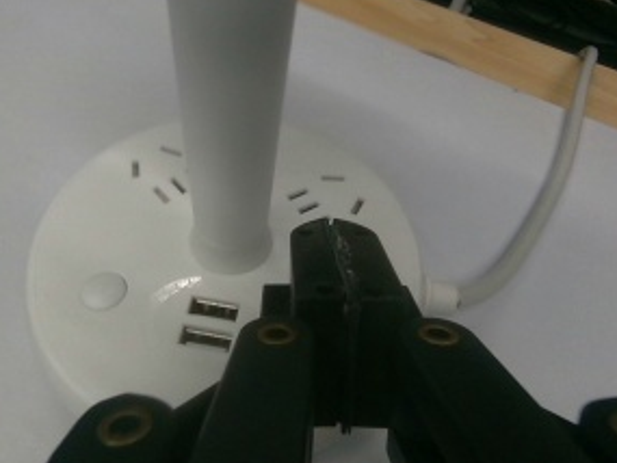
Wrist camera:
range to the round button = 127 millimeters
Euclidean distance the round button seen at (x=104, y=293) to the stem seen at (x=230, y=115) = 64 millimeters
